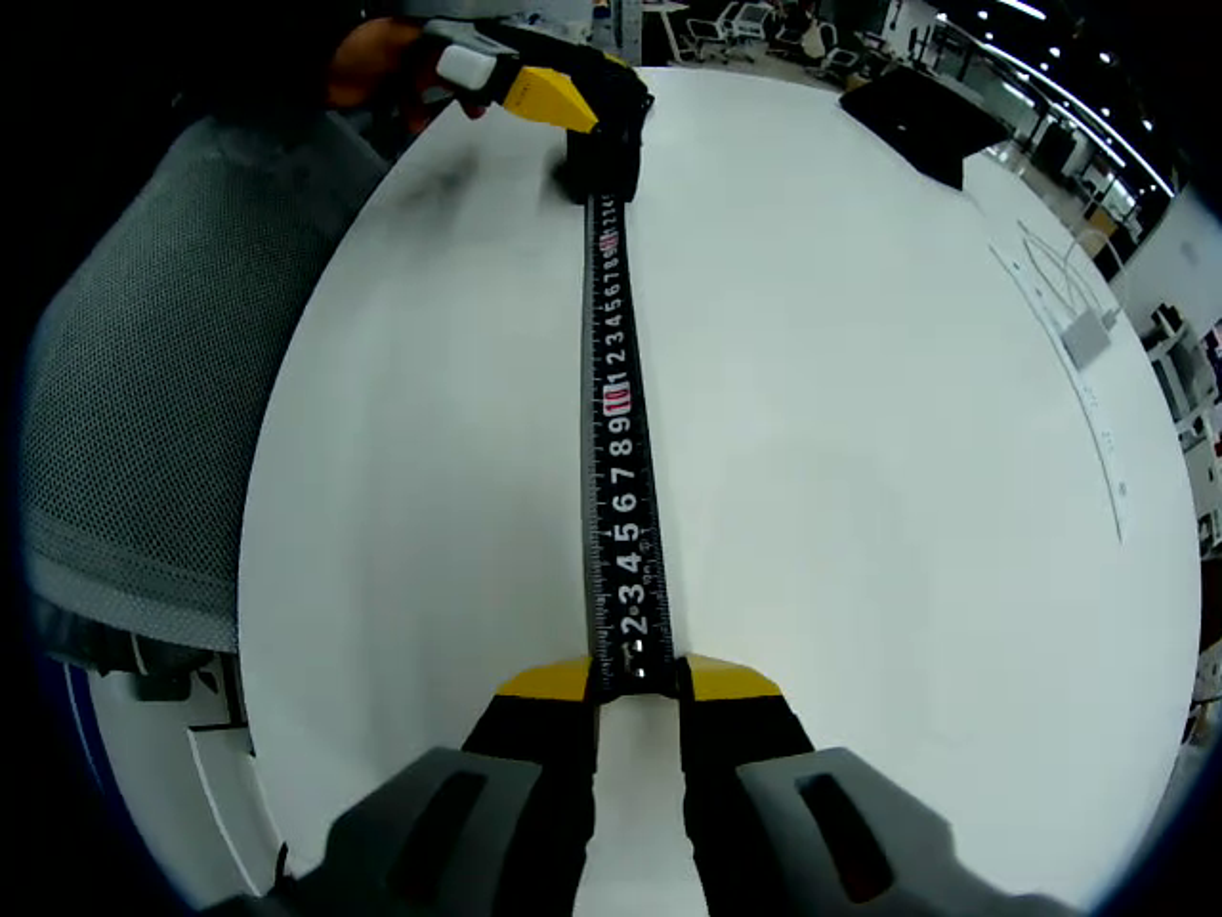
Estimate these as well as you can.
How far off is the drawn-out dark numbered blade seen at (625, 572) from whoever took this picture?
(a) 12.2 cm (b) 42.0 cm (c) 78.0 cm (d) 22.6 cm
a
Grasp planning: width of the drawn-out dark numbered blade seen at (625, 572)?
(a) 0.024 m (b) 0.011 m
a
